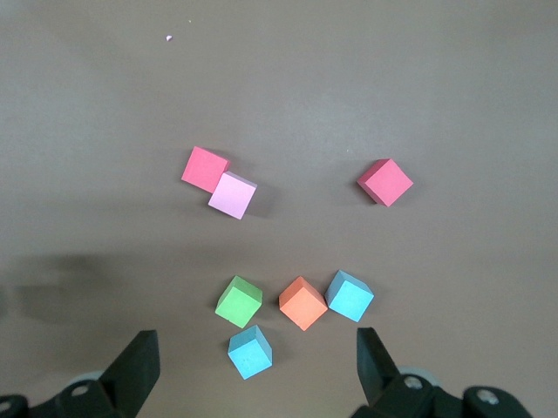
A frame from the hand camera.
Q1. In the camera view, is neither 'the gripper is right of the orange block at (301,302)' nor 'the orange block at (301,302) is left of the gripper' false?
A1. no

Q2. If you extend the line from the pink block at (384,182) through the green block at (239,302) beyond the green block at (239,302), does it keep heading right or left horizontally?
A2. left

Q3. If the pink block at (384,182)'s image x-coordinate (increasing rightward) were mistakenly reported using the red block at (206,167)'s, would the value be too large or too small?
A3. too small

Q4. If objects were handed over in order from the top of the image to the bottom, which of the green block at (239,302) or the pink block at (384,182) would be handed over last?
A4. the green block

